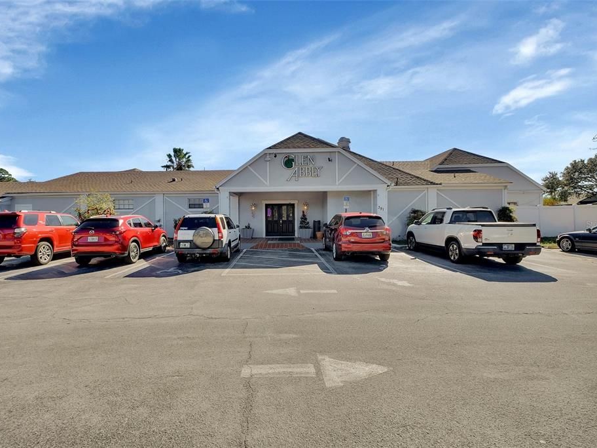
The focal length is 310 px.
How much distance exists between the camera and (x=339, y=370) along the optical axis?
338 centimetres

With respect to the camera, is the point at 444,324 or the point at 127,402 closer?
the point at 127,402

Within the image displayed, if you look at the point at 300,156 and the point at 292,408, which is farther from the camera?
the point at 300,156

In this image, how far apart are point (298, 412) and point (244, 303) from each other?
345 centimetres

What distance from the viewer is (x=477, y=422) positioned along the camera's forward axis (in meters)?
2.55

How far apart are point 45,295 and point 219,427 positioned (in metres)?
6.39

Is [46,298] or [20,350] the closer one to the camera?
[20,350]

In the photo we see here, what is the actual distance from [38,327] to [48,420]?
2.84m

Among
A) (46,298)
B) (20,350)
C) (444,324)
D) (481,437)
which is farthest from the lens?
(46,298)

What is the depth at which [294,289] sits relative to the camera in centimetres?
713

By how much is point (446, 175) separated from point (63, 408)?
80.2 ft

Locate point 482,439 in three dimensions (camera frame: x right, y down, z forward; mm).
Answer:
(1364, 1601, 2349)

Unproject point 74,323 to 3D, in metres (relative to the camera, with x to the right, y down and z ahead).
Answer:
(-3.54, 1.58, 4.79)

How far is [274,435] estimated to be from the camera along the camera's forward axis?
236 cm

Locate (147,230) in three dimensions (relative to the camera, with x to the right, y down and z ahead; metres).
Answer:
(-5.99, 0.27, 12.11)

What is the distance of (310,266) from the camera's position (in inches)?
404

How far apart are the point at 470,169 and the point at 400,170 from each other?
12.2 meters

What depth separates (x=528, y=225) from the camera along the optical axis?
9.68m

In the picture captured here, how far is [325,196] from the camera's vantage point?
2063 cm

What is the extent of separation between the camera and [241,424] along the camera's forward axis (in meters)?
2.47

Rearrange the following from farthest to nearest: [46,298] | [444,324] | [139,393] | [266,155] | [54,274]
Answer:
[266,155] > [54,274] > [46,298] > [444,324] > [139,393]

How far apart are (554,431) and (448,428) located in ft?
2.58

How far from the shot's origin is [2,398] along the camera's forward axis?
2.80 metres
